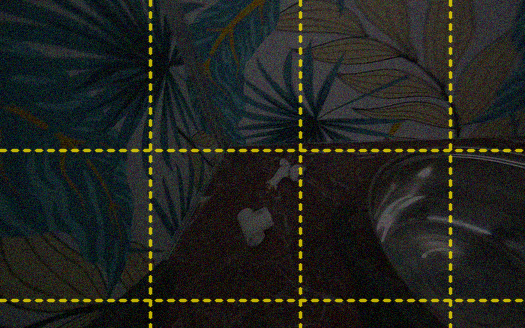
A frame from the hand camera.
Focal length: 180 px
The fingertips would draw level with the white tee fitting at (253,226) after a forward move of 18.7 centimeters.
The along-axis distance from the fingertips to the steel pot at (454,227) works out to 15.8 centimeters.
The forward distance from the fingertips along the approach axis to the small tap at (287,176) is 31.4 centimeters.
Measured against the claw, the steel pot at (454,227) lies right.
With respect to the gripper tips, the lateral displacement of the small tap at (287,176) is 6.0 centimeters right.
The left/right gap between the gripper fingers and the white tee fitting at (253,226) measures 1.4 centimeters left.
